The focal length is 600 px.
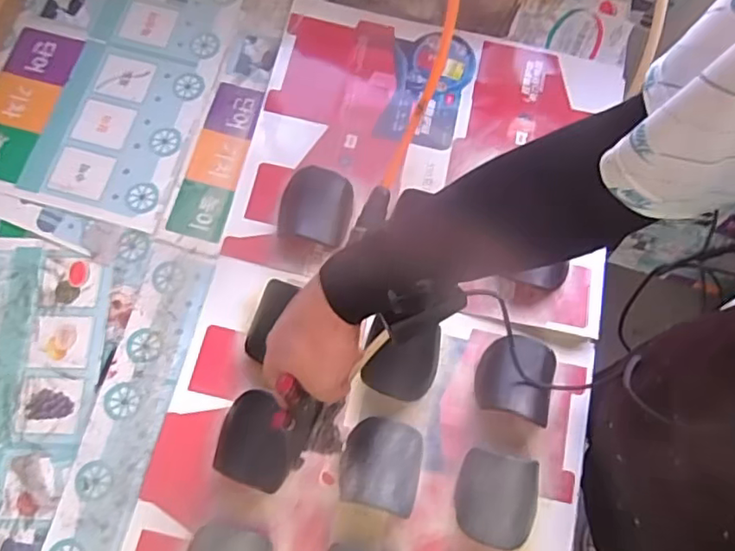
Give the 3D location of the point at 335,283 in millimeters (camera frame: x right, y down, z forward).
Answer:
(-26, 7, 476)

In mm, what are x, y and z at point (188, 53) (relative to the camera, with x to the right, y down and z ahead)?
(-242, -300, 805)

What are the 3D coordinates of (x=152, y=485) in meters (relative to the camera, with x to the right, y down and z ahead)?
(-0.230, 0.225, 0.637)

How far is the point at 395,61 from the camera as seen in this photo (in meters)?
0.819

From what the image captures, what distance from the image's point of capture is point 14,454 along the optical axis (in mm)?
644

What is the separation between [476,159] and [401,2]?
0.905 ft

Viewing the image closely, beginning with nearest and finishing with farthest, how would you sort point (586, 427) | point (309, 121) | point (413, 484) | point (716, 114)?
point (716, 114)
point (413, 484)
point (586, 427)
point (309, 121)

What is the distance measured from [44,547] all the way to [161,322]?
0.257 metres

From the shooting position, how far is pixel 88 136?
760 millimetres

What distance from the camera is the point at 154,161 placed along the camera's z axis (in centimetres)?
75.1

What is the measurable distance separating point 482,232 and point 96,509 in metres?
0.499

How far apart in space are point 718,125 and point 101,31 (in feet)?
2.630

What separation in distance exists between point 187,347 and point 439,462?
316 mm

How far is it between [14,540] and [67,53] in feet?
1.980

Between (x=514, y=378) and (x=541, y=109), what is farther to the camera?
(x=541, y=109)

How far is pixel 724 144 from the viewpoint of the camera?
267 millimetres

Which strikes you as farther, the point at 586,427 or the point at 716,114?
the point at 586,427

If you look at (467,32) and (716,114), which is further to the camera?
(467,32)

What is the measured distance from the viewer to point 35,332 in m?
0.682

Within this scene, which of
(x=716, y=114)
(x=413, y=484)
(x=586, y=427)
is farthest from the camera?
(x=586, y=427)

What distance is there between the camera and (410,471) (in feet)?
2.046

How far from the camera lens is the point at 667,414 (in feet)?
1.500

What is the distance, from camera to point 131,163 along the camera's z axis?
0.750 meters
